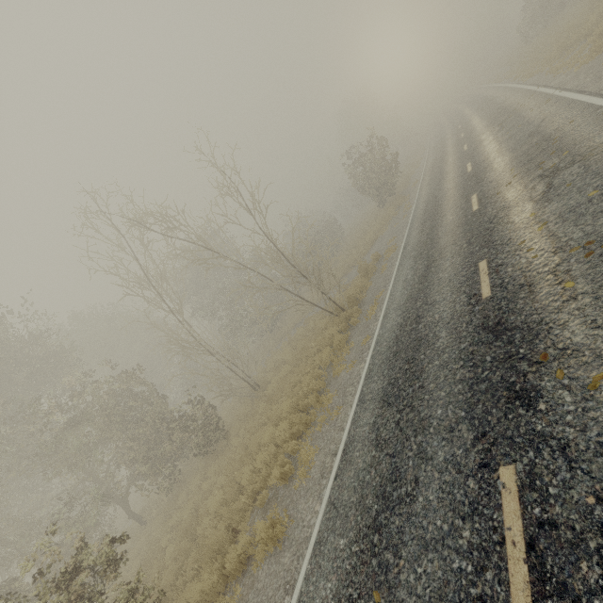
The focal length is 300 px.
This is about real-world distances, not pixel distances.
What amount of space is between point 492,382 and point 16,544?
19.9 metres

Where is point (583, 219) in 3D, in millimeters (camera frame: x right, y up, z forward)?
(5045, 1474, 5391)

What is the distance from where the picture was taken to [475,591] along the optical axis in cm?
292

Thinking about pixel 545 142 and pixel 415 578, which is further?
pixel 545 142

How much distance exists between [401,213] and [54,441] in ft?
74.7

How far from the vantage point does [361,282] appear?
50.4ft

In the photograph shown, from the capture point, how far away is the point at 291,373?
14234 mm

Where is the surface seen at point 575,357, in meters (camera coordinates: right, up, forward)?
(3.40, -0.70, 3.74)

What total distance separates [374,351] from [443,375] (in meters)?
3.24

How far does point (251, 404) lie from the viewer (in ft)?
51.2

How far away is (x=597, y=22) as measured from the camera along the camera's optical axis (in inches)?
532

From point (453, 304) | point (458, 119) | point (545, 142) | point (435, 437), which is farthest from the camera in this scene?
point (458, 119)

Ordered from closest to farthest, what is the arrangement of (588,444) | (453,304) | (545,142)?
(588,444), (453,304), (545,142)

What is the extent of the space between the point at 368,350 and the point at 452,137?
23.3 m

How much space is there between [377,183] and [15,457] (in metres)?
27.3

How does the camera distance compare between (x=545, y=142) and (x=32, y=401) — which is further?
(x=32, y=401)

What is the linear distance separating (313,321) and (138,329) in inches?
864

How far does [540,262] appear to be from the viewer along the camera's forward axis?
5.47 meters

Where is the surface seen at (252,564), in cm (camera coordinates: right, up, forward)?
(-106, -574, 657)

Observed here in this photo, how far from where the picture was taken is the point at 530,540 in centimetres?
285

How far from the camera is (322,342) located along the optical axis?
13.3m

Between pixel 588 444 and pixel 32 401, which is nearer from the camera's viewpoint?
pixel 588 444
